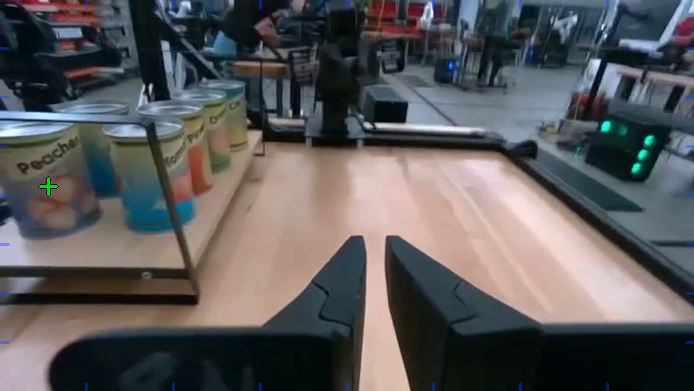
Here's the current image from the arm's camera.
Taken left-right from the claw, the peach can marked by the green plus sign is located 27.8 cm to the left.
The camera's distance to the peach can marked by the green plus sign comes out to 31.1 cm.
